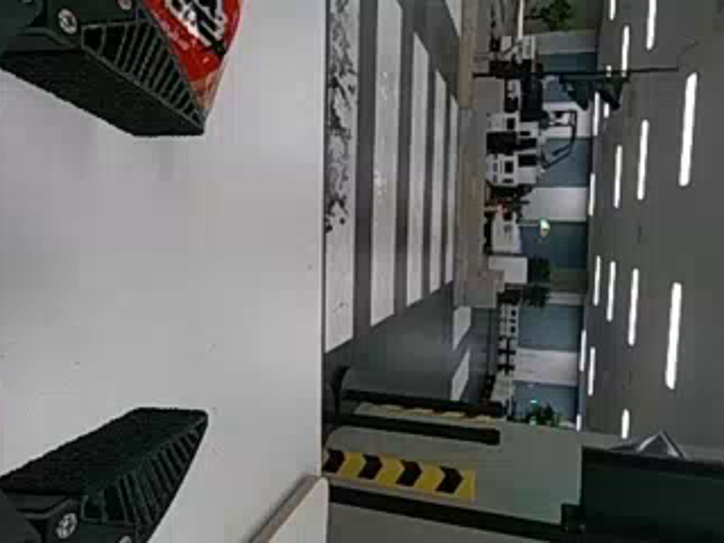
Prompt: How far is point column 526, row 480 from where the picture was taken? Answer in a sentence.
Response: It's 2.18 metres away.

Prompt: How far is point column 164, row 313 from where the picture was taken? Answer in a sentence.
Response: It's 0.35 metres away.

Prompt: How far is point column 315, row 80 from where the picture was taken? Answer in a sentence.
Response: It's 0.56 metres away.

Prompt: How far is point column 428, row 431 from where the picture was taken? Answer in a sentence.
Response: It's 2.22 metres away.

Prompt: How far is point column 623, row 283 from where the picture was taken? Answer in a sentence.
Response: It's 8.51 metres away.

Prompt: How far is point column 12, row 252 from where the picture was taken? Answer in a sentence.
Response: It's 0.25 metres away.

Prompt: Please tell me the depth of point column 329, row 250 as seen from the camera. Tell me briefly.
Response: Approximately 2.50 metres.

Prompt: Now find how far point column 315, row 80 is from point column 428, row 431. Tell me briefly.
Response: Approximately 1.94 metres.

